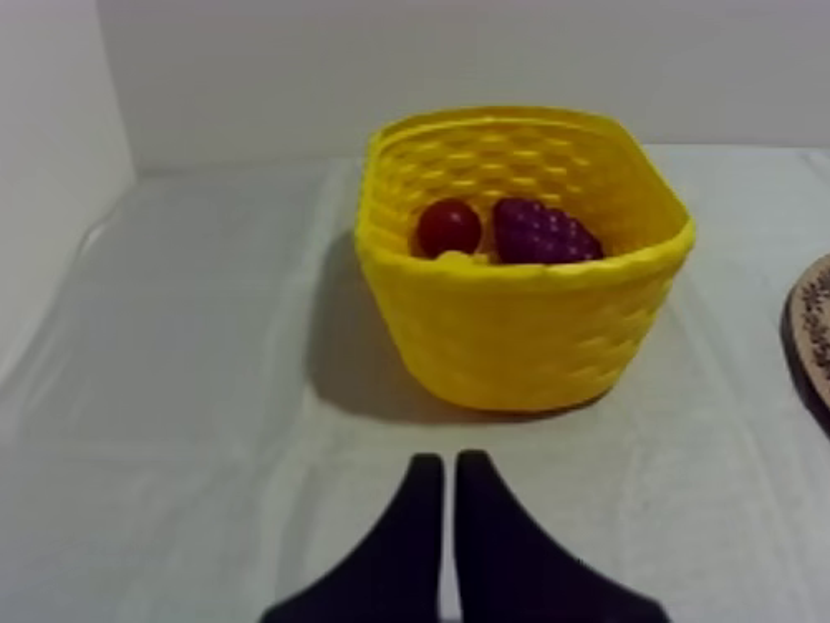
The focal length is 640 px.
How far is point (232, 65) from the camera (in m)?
0.655
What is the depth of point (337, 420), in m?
0.385
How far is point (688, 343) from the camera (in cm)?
41.4
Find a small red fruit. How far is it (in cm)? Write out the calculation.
Location: (448, 221)
Edge pixels: (418, 231), (479, 223)
Span in the image = √((479 − 418)² + (231 − 223)²) = 62 px
True span ≈ 4.7 cm
Depth = focal length × true span ÷ span in the image = 640 × 4.7 ÷ 62 = 48.5 cm
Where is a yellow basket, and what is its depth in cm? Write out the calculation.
Location: (517, 337)
Edge pixels: (360, 259), (683, 259)
Span in the image = 683 − 360 = 323 px
True span ≈ 16.3 cm
Depth = focal length × true span ÷ span in the image = 640 × 16.3 ÷ 323 = 32.3 cm
